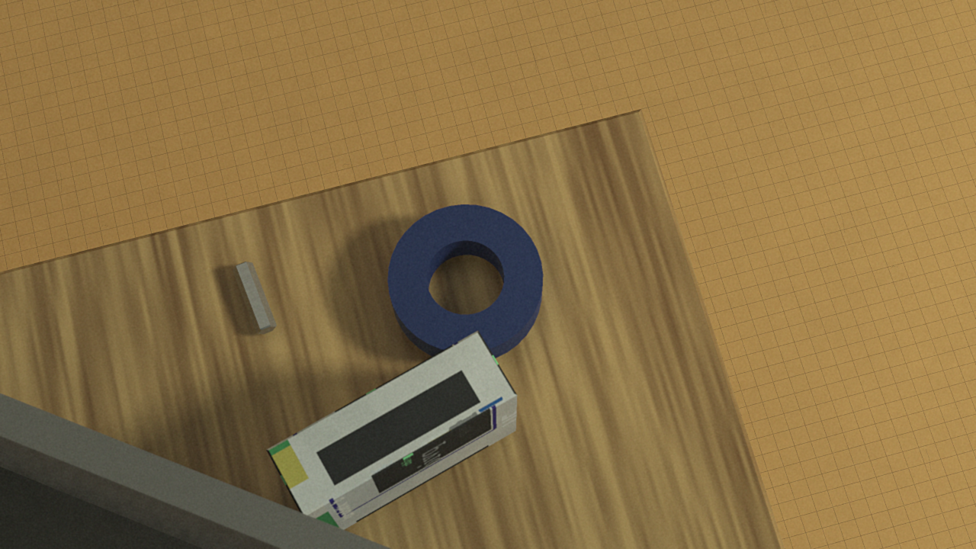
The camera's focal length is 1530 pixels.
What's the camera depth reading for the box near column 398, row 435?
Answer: 56.1 cm
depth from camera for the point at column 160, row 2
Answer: 139.3 cm
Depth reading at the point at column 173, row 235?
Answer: 65.6 cm
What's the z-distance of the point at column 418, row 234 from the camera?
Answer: 63.5 cm
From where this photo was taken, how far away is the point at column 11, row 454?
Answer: 51.8 cm
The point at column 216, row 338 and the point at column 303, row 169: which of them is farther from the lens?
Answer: The point at column 303, row 169
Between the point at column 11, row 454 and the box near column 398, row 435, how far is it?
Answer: 13.6 cm
